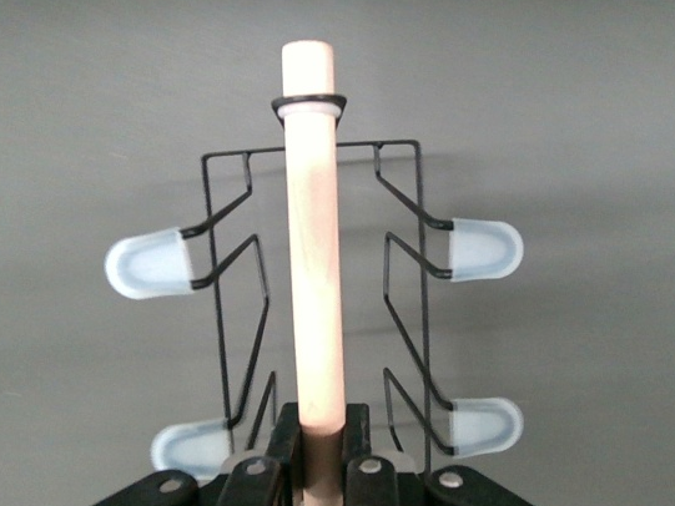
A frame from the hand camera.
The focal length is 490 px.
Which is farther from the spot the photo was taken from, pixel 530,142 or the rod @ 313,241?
pixel 530,142
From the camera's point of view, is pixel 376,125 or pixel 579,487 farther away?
pixel 579,487
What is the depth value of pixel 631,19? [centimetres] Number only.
35.0
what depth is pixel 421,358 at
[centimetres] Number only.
42.1
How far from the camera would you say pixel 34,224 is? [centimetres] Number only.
41.4
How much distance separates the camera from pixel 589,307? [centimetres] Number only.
40.2
